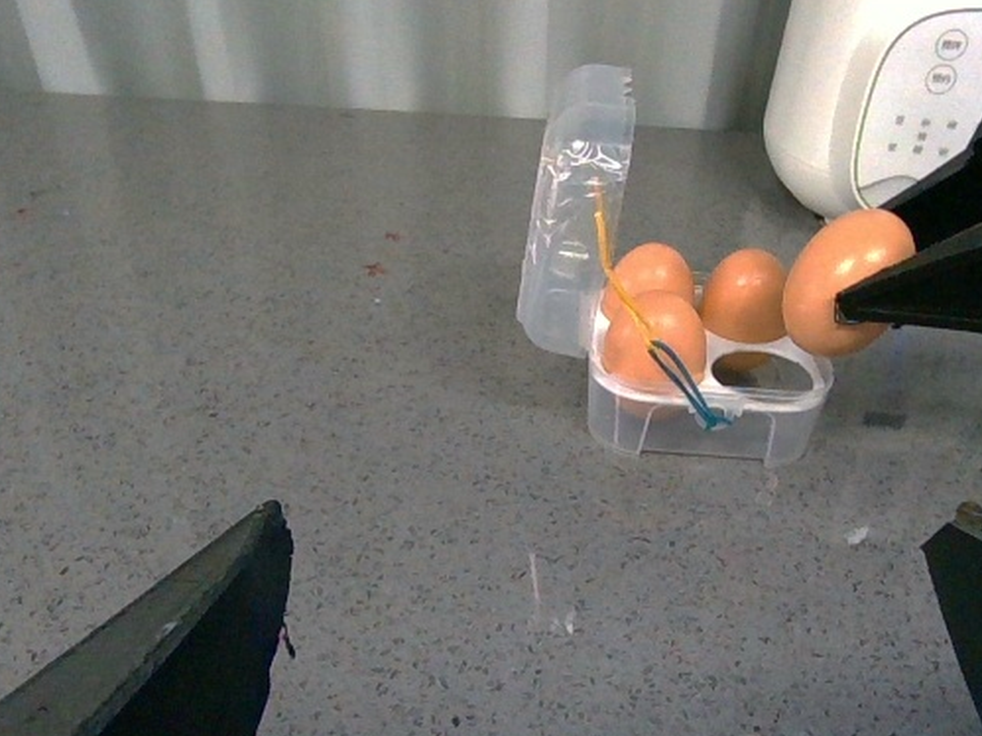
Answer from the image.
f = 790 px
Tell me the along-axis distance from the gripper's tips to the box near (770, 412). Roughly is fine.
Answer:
182 mm
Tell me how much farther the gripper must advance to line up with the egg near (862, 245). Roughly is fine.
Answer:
176 mm
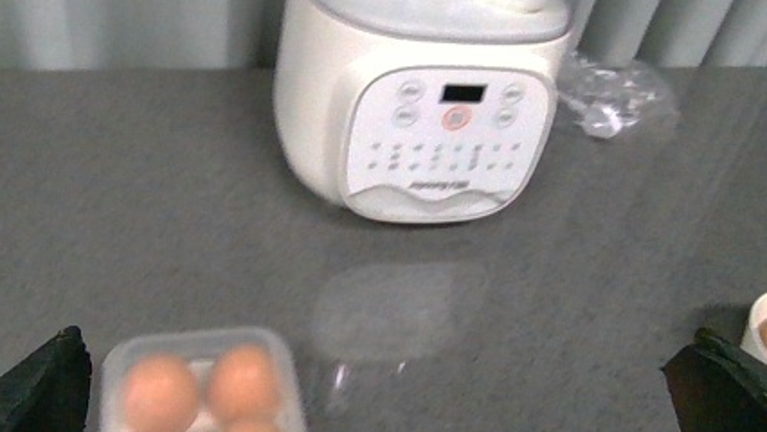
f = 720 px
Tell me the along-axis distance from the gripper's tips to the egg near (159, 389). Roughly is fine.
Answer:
187 mm
